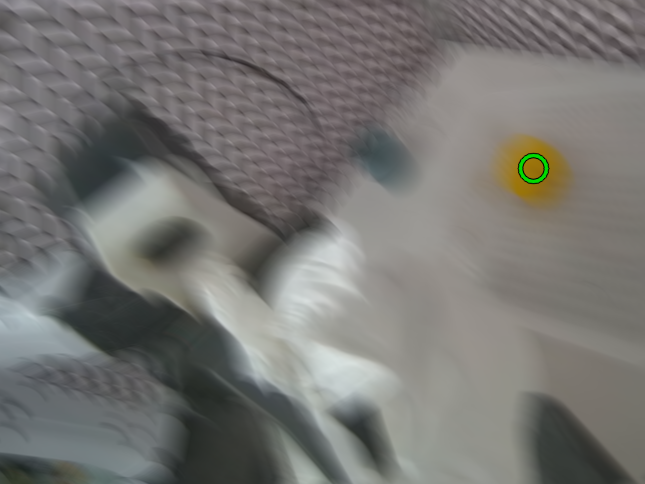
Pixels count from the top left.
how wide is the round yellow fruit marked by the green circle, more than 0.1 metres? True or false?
False

